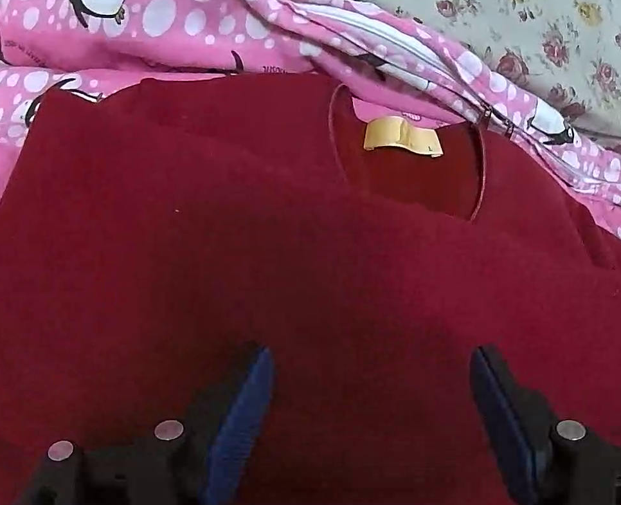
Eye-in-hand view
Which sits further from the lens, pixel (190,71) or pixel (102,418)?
pixel (190,71)
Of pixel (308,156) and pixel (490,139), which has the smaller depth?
I'd say pixel (308,156).
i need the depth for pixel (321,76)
21.2 cm.
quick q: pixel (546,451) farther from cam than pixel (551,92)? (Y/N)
N
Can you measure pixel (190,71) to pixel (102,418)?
Around 18.7 cm, point to point.
